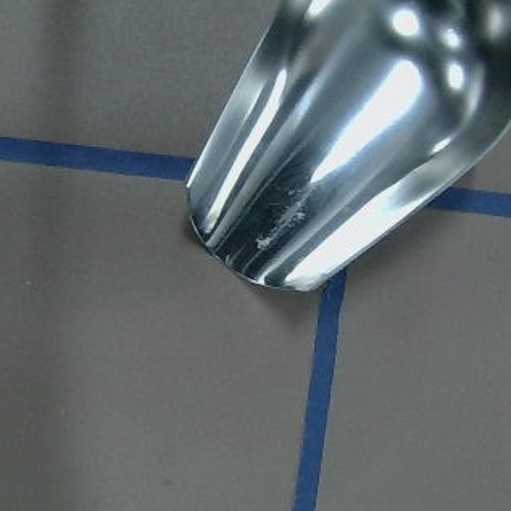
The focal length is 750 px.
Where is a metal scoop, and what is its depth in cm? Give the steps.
Pixel: (384, 79)
Endpoints: (254, 53), (464, 171)
Size in pixels = sqrt((464 - 254)**2 + (171 - 53)**2) = 241 px
Actual size ~ 9.5 cm
Distance from the camera = focal length * actual size / size in pixels = 750 * 9.5 / 241 = 29.6 cm
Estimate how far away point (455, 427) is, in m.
0.332
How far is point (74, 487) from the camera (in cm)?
33.7
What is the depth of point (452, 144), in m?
0.294
